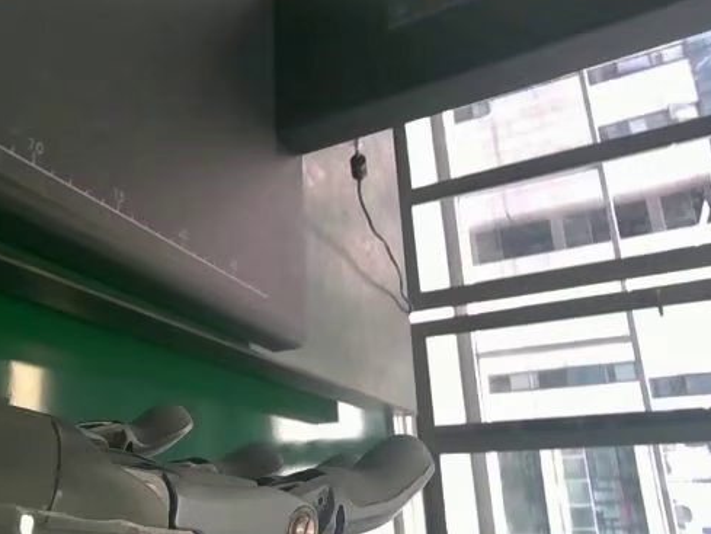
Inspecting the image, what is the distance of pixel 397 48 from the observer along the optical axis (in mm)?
461

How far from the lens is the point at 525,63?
43.0cm

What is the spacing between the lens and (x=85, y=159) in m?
0.277

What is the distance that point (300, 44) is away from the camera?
1.633 feet

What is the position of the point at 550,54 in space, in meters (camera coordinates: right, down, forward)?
(0.120, -0.134, 0.425)

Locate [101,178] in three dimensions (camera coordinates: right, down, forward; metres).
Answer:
(-0.121, -0.042, 0.285)

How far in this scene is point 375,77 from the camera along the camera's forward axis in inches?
18.16

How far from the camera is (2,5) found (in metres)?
0.245

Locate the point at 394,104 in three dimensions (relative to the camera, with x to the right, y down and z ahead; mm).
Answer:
(26, -115, 457)

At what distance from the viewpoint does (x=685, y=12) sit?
401 mm

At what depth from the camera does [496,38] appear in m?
0.434

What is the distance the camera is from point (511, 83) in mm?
444
